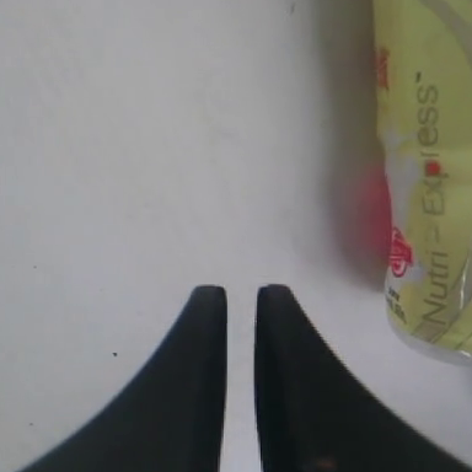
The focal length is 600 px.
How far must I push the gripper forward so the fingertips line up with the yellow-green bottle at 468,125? 85 mm.
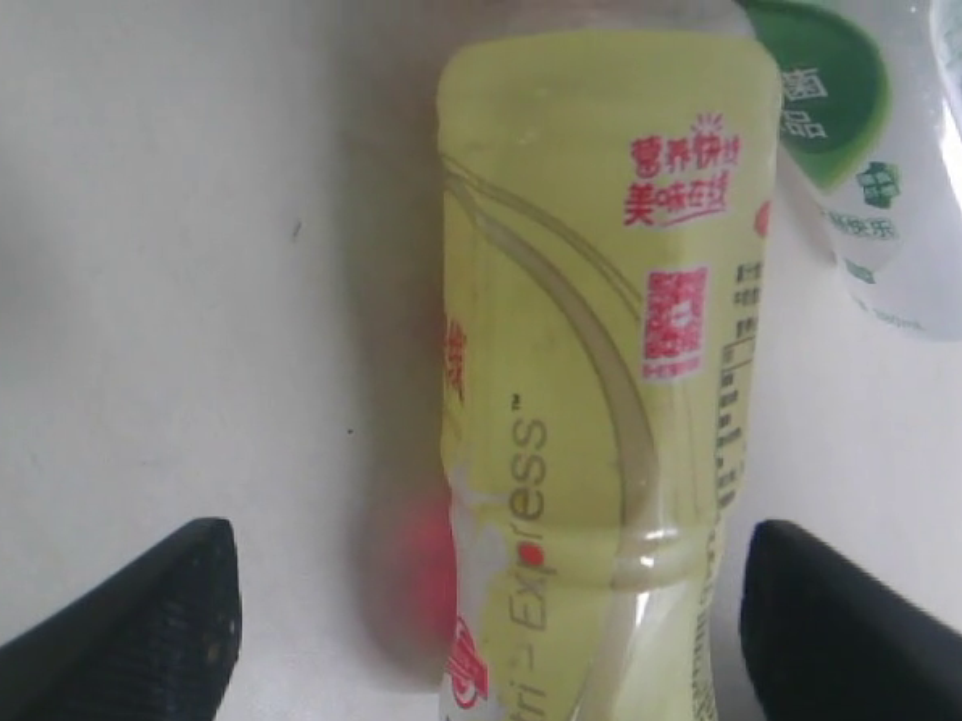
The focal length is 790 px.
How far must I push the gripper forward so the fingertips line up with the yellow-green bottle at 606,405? 29 mm.
